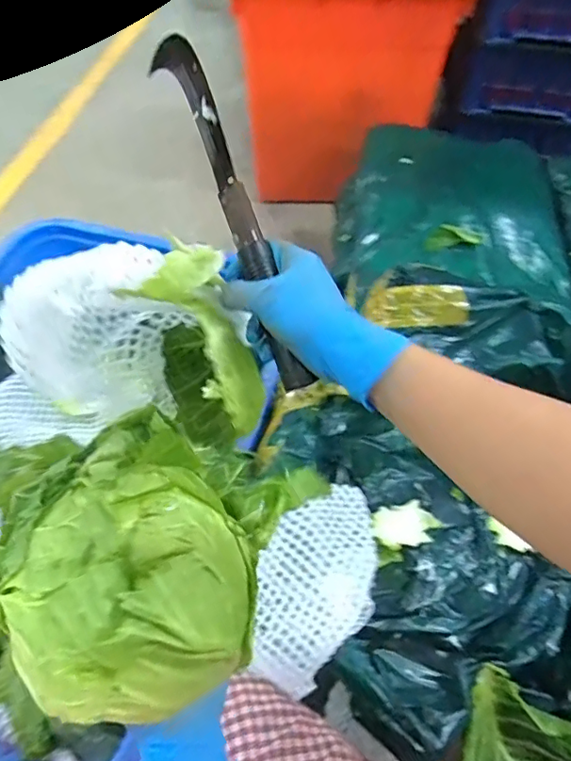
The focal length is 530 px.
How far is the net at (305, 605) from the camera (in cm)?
55.4
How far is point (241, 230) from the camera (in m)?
0.390
